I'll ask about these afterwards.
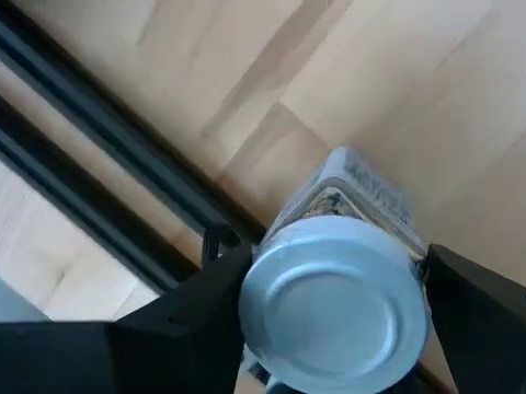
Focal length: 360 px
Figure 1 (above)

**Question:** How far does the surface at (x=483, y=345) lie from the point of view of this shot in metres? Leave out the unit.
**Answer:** 0.071

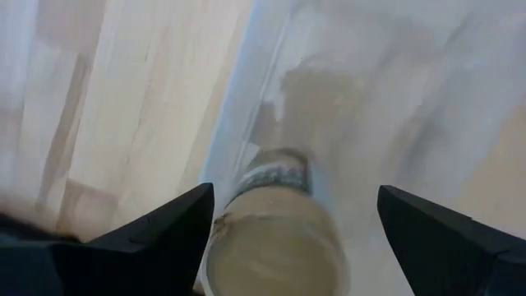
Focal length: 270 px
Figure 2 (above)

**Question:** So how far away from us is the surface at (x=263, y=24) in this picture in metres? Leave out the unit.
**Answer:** 0.189

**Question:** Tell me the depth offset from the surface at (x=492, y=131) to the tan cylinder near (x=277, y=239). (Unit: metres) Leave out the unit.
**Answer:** -0.094

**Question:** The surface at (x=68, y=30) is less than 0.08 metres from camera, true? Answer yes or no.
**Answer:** No.

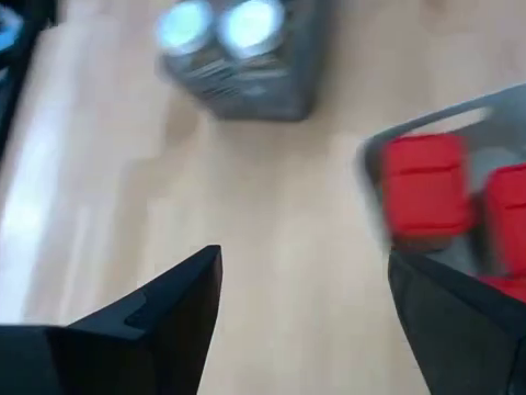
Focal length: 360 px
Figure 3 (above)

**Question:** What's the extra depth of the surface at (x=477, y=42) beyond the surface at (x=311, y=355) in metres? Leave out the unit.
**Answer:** 0.045

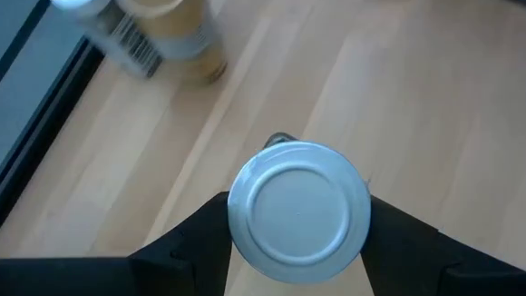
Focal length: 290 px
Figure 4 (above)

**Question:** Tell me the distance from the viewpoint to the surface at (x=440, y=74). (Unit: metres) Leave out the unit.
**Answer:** 0.290

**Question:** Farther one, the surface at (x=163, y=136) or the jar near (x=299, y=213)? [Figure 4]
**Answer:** surface at (x=163, y=136)

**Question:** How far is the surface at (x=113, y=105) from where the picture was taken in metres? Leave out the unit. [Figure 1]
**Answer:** 0.201

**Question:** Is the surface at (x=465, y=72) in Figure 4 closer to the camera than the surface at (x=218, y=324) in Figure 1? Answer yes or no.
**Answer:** No.

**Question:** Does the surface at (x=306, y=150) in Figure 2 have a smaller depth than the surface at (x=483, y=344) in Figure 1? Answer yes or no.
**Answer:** No.

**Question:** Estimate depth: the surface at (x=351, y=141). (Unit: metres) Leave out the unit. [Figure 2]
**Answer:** 0.206

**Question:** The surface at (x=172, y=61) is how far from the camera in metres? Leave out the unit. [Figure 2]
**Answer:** 0.200

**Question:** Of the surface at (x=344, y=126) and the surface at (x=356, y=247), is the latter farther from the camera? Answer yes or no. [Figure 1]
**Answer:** No.

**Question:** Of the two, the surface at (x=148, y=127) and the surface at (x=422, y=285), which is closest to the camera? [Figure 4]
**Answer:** surface at (x=422, y=285)

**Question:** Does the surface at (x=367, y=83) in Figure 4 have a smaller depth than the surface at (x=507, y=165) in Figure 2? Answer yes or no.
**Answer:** No.

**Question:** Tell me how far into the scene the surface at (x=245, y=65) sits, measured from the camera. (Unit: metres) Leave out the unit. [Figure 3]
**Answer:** 0.285

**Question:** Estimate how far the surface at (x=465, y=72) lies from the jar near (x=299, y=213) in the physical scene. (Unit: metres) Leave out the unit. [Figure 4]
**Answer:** 0.289

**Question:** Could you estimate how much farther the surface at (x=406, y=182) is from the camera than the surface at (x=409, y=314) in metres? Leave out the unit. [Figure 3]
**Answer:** 0.134

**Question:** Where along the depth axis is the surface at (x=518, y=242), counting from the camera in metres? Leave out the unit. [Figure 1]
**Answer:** 0.158

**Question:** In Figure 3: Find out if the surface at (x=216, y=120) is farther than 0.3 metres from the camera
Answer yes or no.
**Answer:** Yes.

